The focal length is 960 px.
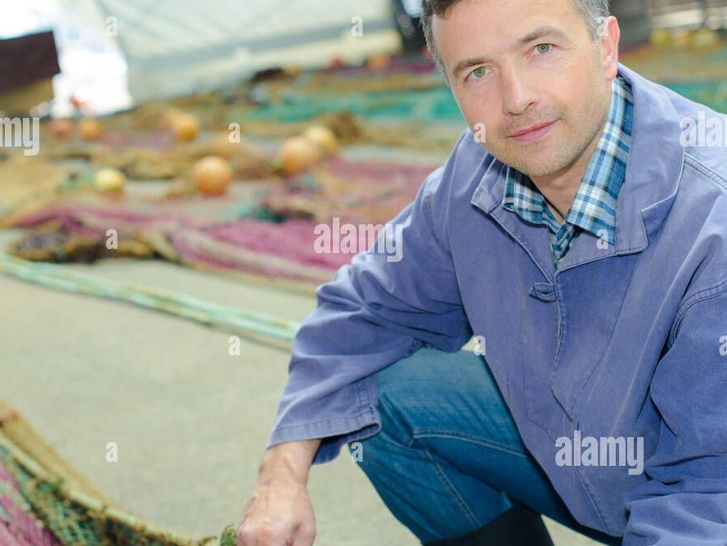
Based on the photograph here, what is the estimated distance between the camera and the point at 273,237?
4.67 metres

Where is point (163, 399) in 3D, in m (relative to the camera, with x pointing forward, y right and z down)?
(3.34, -0.70, 0.44)

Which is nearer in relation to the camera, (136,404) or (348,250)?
(136,404)

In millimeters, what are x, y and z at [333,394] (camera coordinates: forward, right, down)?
(1799, -57, 227)

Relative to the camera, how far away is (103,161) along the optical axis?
8.00m

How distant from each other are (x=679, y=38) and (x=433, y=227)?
8176mm

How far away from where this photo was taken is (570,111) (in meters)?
1.47

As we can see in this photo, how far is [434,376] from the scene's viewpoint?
1844mm

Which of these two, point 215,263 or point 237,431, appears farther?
point 215,263

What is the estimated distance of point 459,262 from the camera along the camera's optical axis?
5.66 feet

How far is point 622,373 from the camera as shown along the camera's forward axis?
1.41 m

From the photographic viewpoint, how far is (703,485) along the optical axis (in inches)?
48.8

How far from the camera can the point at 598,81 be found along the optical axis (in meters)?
1.49

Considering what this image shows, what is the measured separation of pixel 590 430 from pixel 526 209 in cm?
37

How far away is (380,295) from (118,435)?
155 centimetres

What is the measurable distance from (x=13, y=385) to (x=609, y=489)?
8.81 ft

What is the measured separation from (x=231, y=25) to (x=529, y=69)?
13.6 meters

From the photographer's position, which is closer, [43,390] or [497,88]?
[497,88]

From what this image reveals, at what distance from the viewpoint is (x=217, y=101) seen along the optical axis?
11.4 m

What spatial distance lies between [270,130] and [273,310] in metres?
4.49

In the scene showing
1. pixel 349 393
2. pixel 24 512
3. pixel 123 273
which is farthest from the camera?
pixel 123 273

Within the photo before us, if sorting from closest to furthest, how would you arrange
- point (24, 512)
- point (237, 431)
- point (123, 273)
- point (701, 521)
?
point (701, 521) < point (24, 512) < point (237, 431) < point (123, 273)

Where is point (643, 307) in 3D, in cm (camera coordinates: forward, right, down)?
(136, 40, 5)
